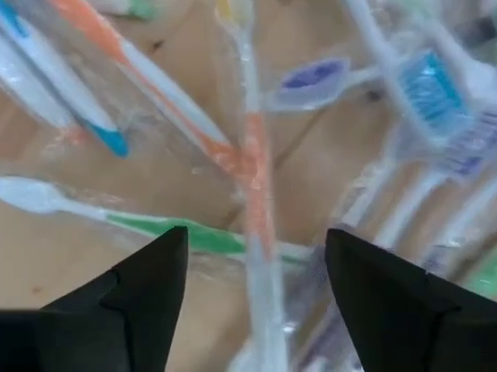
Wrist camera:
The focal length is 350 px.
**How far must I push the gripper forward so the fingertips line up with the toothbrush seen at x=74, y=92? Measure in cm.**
5

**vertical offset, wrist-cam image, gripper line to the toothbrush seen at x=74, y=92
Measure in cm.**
4 up

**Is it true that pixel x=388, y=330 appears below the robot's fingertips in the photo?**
yes

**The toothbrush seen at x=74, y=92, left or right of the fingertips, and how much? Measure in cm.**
7 left

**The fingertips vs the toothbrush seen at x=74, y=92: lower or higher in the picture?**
lower

